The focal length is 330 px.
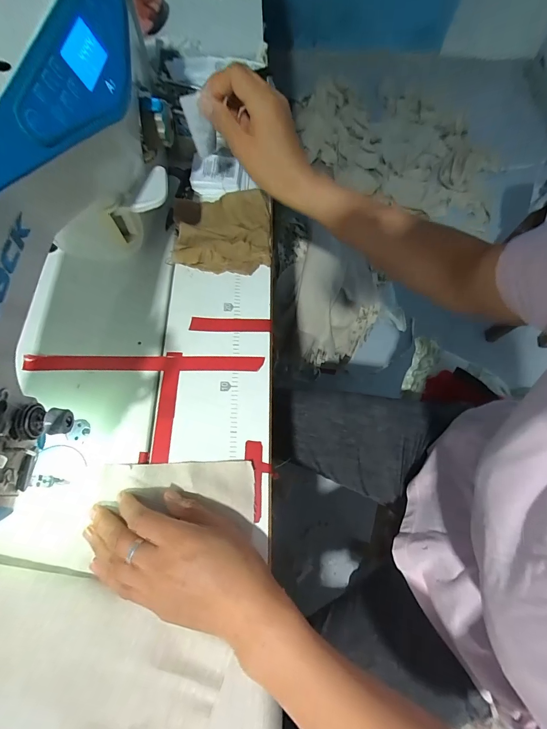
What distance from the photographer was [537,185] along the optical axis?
112.3cm

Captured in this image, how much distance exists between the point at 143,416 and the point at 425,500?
365mm

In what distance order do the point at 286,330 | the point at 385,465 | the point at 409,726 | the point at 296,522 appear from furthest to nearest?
the point at 296,522 > the point at 286,330 > the point at 385,465 > the point at 409,726

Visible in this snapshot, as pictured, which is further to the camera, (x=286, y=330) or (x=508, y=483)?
(x=286, y=330)

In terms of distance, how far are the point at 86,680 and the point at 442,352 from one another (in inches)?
26.69

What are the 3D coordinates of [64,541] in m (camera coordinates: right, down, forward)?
(-0.190, 0.160, 0.303)

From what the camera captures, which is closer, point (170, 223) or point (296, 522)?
point (170, 223)

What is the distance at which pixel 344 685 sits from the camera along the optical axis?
0.237 m

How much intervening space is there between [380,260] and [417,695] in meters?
0.507

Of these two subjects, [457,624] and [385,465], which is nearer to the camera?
[457,624]

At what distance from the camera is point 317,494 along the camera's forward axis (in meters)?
1.008

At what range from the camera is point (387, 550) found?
22.37 inches

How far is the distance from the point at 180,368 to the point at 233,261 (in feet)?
0.488

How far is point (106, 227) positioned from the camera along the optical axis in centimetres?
35.1

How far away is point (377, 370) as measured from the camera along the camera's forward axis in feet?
3.852

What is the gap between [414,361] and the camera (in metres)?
0.730

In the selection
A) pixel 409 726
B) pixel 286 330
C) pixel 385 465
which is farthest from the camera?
pixel 286 330

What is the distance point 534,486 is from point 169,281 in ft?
1.324

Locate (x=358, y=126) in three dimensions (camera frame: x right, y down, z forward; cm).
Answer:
(42.2, -118.5, 166.8)

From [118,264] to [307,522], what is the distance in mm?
873

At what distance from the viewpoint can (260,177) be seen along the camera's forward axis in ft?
1.153

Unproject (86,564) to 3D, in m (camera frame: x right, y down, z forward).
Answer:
(-0.165, 0.177, 0.295)

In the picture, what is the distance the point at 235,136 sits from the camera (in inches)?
12.86
